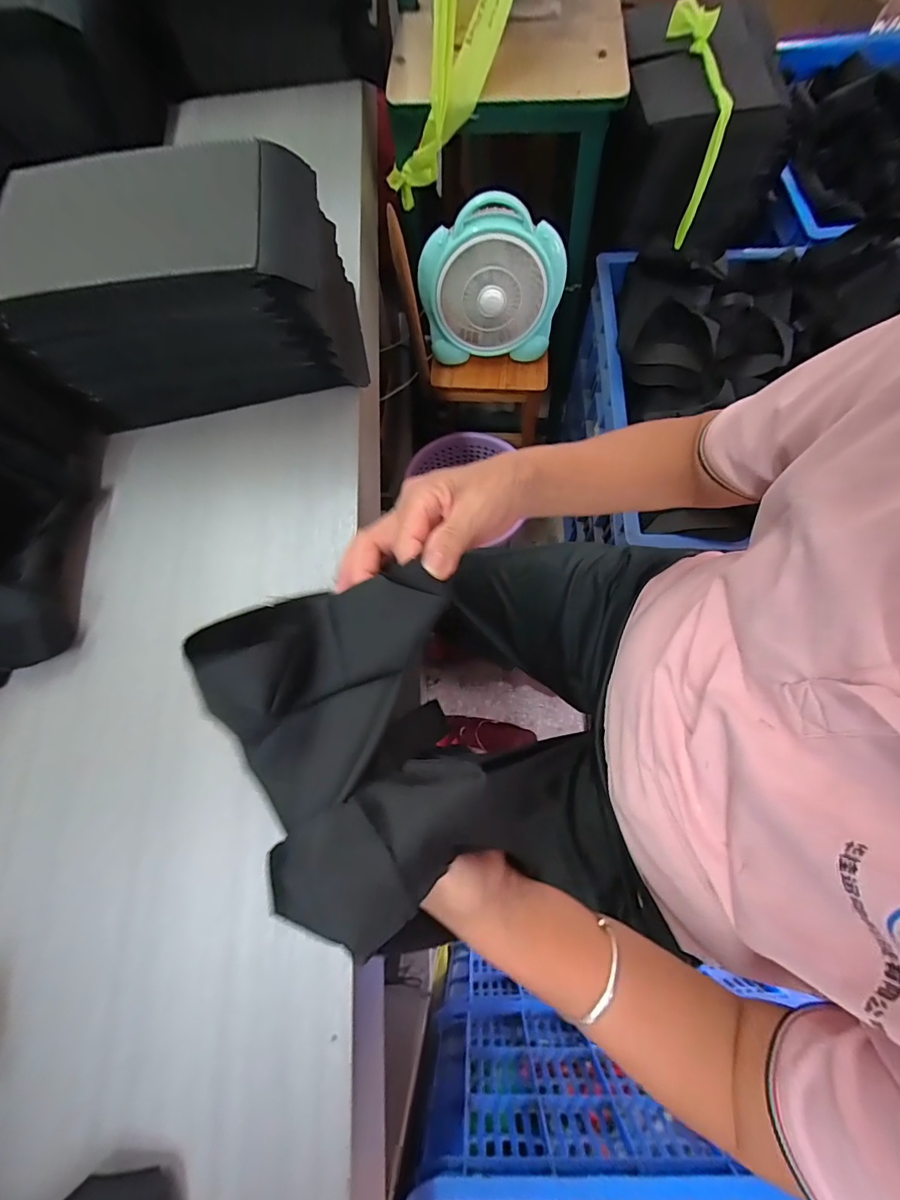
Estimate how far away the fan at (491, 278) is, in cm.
78.2
